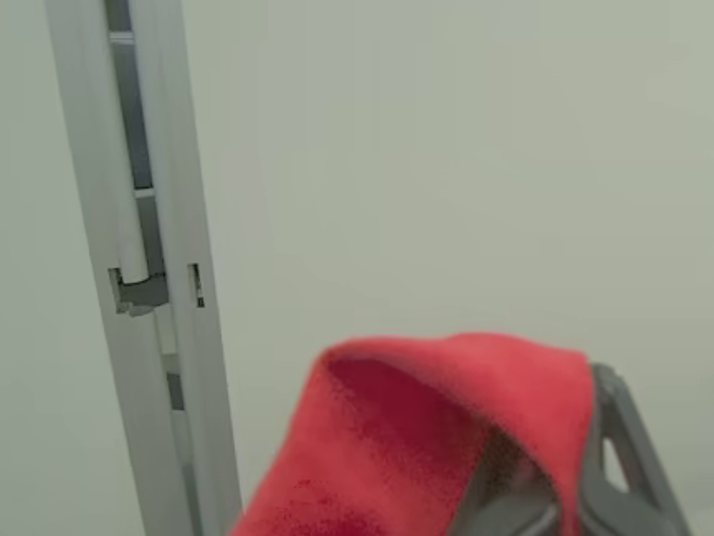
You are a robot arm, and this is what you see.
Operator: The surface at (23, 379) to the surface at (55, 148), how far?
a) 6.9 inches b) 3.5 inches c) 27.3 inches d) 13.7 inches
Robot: a) 6.9 inches
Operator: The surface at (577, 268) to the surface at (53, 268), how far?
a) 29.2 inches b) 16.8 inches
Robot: b) 16.8 inches
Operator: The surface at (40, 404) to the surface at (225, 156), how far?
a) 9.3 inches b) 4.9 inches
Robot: a) 9.3 inches
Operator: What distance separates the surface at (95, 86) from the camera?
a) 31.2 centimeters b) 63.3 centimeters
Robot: b) 63.3 centimeters
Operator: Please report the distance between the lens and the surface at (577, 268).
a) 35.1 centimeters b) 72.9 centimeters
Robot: b) 72.9 centimeters
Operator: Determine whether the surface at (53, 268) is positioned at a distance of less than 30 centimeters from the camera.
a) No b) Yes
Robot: a) No
